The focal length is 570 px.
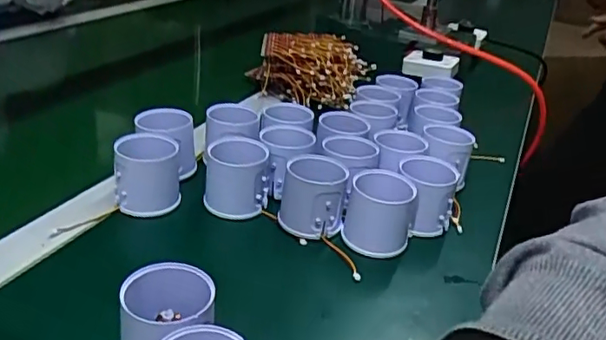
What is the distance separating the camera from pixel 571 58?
7.522 ft

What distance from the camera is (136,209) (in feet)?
1.56

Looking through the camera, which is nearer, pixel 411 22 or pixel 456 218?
pixel 456 218

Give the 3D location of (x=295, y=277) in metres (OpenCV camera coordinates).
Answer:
(-0.006, 0.083, 0.442)

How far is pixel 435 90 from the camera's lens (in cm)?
69.8

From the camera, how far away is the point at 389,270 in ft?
1.48

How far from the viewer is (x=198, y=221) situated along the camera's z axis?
491 mm

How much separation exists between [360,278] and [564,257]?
17.5 cm

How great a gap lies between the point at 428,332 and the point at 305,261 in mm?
112

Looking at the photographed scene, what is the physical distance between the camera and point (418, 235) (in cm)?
49.4

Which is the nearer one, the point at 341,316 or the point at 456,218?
the point at 341,316

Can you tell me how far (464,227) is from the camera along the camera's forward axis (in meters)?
0.53

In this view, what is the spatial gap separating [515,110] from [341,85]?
0.33 metres

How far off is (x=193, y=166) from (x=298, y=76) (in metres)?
0.25

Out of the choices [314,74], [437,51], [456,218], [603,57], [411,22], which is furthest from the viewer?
[603,57]

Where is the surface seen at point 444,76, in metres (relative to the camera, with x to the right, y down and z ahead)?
(0.189, -0.125, 0.768)

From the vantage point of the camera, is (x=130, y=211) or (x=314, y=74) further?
(x=314, y=74)

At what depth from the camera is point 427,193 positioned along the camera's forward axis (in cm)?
47.9

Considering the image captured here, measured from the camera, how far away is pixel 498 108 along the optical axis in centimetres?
88.3

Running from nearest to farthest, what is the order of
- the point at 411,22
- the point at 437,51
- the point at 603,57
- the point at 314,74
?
the point at 314,74, the point at 437,51, the point at 411,22, the point at 603,57

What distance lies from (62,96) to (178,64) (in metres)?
0.30

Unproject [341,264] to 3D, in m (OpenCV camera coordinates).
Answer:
(0.030, 0.074, 0.448)

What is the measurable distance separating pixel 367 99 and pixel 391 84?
73mm
